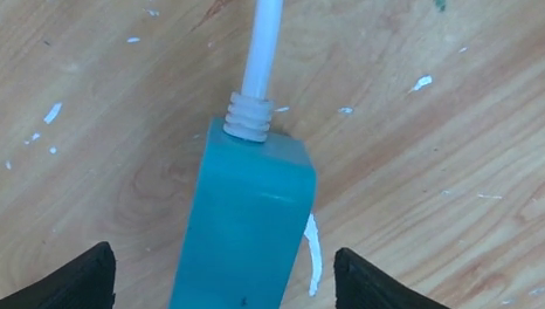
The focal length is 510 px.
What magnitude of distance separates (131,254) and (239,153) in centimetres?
7.8

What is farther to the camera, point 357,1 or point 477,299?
point 477,299

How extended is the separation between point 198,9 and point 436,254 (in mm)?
122

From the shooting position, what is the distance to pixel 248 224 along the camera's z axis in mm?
131

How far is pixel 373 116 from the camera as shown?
176 mm

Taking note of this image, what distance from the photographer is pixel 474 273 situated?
194mm

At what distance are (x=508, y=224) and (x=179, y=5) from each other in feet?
0.45

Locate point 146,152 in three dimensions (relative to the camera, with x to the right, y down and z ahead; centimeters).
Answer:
(-4.4, -0.1, 17.5)

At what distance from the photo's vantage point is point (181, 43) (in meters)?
0.17

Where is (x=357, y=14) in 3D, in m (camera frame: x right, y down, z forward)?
(0.026, -0.044, 0.167)

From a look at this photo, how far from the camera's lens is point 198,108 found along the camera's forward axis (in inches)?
6.75

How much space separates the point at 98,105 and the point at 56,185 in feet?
0.11

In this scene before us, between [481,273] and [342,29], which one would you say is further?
[481,273]

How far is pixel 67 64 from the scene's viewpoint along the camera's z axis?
0.17m

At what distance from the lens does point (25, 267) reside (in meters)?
0.18

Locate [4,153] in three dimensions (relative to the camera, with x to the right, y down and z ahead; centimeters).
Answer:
(-9.6, 0.0, 17.2)

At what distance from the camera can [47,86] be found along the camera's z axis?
167mm

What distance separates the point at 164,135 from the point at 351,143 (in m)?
0.07

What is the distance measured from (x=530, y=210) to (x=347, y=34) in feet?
0.30

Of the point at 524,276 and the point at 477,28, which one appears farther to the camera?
the point at 524,276

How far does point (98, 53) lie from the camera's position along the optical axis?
165mm
